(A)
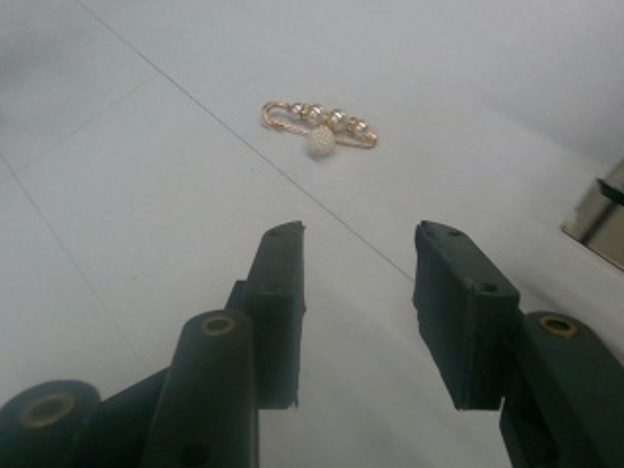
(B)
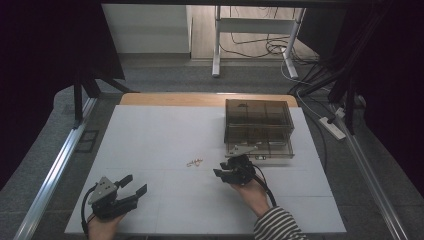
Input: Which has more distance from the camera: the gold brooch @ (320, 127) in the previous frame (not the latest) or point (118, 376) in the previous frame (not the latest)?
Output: the gold brooch @ (320, 127) in the previous frame (not the latest)
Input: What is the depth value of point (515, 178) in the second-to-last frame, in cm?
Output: ~16.9 centimetres
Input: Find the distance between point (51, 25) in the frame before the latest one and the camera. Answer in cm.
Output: ~27.2 centimetres
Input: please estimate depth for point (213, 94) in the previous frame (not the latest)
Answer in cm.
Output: ~22.0 centimetres
